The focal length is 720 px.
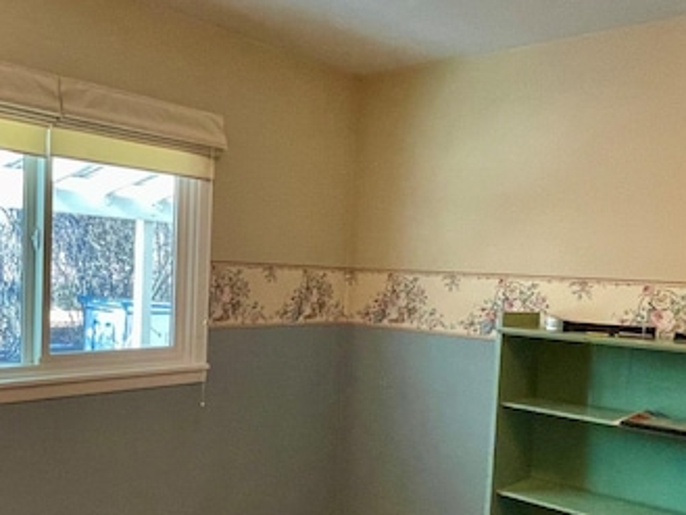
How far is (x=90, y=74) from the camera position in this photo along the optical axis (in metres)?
2.18

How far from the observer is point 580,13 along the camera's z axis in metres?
2.38

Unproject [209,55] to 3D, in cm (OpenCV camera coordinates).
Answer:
(-47, -70, 254)

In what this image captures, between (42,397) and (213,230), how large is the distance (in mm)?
840

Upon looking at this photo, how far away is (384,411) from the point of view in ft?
9.87

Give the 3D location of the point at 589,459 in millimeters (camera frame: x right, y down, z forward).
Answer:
(828, 691, 2468)

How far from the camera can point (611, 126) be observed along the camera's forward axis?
2510 mm

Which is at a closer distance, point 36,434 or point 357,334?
point 36,434

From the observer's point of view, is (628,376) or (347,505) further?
(347,505)

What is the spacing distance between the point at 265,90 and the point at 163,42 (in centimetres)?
48

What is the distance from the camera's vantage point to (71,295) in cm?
219

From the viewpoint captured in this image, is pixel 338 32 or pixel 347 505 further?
pixel 347 505

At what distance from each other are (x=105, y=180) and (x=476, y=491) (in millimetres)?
1772

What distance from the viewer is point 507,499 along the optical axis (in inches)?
97.3

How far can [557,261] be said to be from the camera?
2.59m

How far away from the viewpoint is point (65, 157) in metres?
2.11

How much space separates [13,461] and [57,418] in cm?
18

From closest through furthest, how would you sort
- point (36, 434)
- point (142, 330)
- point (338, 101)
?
1. point (36, 434)
2. point (142, 330)
3. point (338, 101)

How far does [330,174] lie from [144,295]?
100 centimetres

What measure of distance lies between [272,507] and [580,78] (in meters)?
1.96

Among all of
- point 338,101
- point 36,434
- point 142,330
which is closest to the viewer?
point 36,434

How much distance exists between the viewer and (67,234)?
2.18 m

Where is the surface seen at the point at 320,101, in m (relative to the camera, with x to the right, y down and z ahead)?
(-0.10, -0.63, 2.99)
